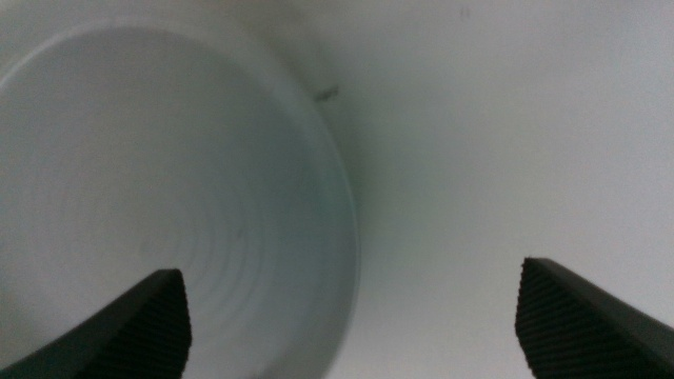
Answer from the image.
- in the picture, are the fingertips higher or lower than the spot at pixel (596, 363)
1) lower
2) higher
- 2
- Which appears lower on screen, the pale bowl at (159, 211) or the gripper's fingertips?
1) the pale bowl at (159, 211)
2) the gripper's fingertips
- 2
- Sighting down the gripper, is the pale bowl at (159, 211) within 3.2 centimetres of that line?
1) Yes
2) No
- 2
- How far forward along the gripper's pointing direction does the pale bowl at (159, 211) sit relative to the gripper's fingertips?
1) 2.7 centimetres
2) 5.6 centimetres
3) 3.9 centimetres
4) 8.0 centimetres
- 4
